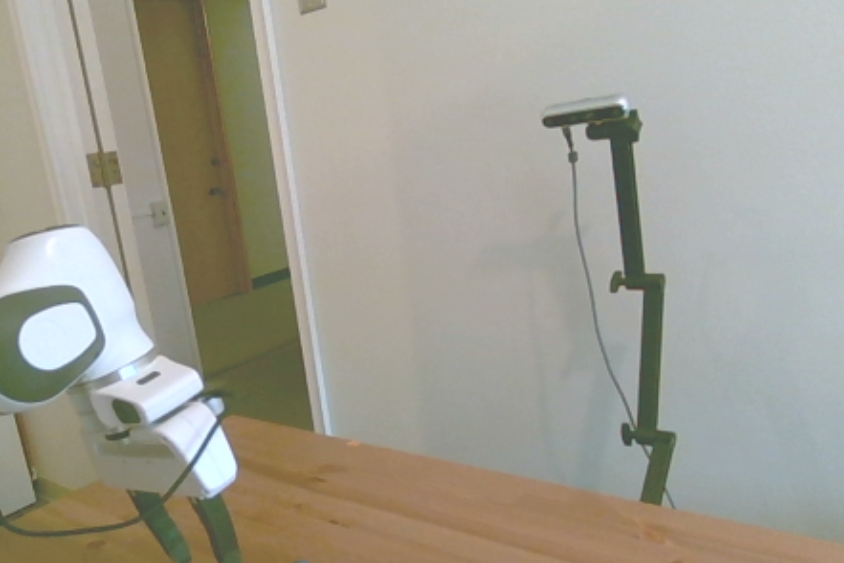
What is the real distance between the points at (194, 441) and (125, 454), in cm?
11.7
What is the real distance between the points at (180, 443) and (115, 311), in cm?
13.0
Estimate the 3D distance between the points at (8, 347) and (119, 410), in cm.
11.9
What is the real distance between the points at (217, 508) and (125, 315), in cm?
19.1
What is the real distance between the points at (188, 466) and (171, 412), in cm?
4.8
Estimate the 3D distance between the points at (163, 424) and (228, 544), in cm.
14.3
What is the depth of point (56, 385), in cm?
58.3
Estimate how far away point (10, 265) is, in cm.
61.7
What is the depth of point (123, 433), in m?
0.675
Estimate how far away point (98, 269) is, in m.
0.650
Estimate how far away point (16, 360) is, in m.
0.557
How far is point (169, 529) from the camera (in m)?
0.757
